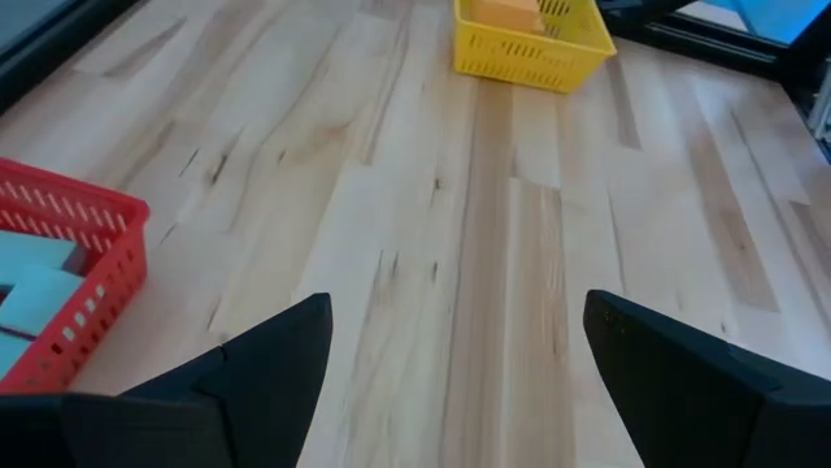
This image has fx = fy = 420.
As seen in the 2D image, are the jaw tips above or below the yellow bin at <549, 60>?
below

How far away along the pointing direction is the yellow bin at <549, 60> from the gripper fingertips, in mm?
329

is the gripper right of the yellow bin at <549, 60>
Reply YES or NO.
NO

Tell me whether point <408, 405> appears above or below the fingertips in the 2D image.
below

